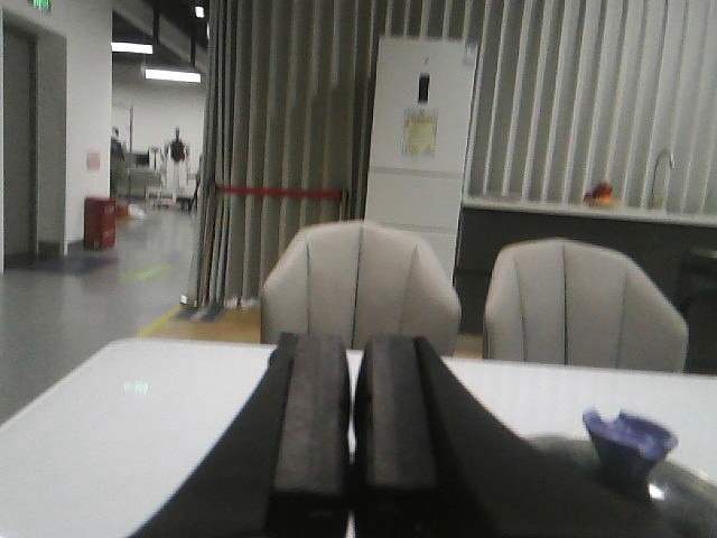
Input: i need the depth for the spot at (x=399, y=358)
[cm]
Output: 10.8 cm
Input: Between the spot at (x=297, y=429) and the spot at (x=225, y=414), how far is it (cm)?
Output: 60.8 cm
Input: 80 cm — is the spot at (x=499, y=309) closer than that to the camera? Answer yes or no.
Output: No
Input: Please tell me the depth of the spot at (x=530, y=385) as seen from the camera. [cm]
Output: 83.8 cm
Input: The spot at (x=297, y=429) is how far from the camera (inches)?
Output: 3.4 in
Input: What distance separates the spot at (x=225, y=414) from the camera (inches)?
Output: 25.6 in
